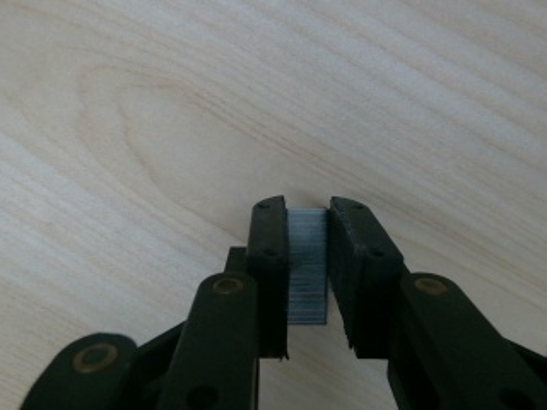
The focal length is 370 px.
### Need to know if the spot at pixel (x=117, y=376) is further from the camera than the spot at pixel (x=204, y=26).
nope

